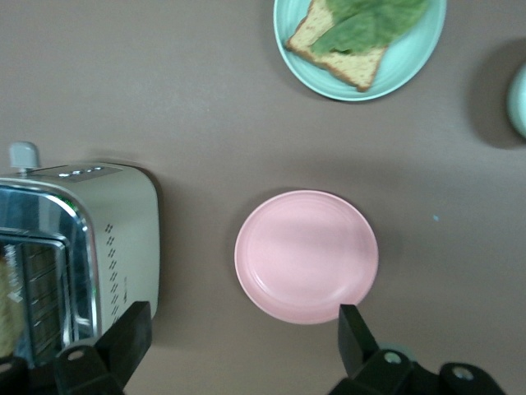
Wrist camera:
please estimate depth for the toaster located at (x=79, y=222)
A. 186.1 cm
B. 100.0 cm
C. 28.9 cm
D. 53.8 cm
C. 28.9 cm
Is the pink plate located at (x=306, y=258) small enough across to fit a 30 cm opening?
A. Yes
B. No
A. Yes
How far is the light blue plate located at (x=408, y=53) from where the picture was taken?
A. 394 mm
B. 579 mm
A. 394 mm
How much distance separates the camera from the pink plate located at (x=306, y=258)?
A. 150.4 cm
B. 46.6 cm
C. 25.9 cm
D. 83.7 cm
B. 46.6 cm
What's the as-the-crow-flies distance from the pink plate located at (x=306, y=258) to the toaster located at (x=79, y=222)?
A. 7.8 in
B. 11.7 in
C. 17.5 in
B. 11.7 in
